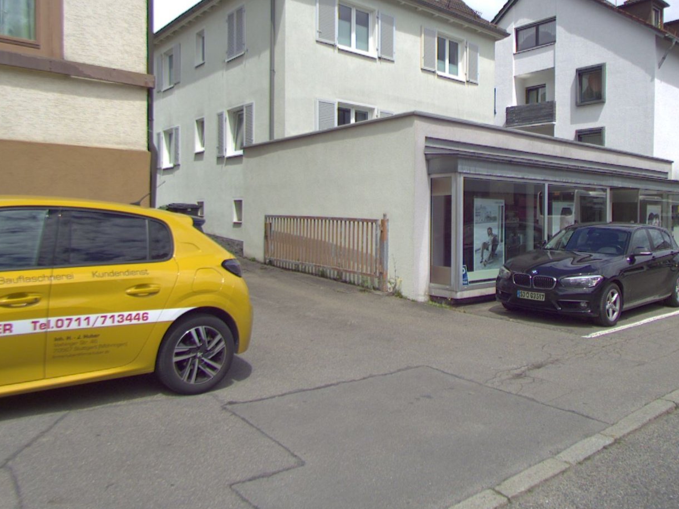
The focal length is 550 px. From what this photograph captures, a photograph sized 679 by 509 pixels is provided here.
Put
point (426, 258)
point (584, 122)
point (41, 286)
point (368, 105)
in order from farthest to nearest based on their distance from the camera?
point (584, 122) → point (368, 105) → point (426, 258) → point (41, 286)

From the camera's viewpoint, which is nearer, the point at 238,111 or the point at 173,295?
the point at 173,295

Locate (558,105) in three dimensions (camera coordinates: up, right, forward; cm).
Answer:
(666, 1021, 2464)

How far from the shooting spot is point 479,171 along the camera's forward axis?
9067mm

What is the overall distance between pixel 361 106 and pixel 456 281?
858 centimetres

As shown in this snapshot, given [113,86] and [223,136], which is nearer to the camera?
[113,86]

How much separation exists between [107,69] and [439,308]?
5.52 metres

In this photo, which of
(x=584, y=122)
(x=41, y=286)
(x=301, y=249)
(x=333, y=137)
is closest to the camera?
(x=41, y=286)

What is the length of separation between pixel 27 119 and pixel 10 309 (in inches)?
114

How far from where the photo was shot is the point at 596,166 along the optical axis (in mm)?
12867

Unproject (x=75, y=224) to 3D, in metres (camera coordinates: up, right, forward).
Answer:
(0.20, -1.80, 3.90)

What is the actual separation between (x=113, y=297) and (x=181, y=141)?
1676 cm

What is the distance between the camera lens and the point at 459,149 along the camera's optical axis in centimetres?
980

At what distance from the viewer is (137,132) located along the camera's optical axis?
6366 mm

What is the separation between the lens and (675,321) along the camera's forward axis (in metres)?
7.82

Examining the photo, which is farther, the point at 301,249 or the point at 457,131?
the point at 301,249

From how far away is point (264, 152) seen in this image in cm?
1302

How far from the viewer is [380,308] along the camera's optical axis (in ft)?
27.5

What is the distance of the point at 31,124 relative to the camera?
5.75 meters

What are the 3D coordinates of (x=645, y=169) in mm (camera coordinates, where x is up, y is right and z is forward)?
(2245, 8484, 14604)

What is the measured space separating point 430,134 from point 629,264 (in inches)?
147

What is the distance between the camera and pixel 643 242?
9049 mm

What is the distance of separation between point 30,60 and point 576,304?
7079 millimetres
